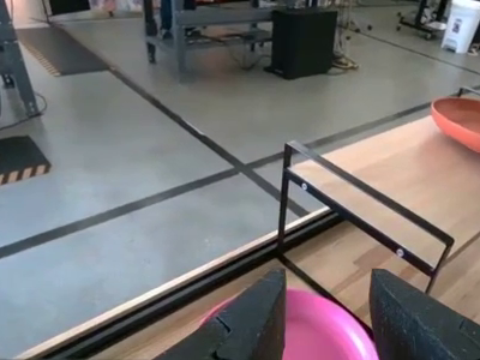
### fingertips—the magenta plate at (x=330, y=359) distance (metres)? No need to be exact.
0.34 m

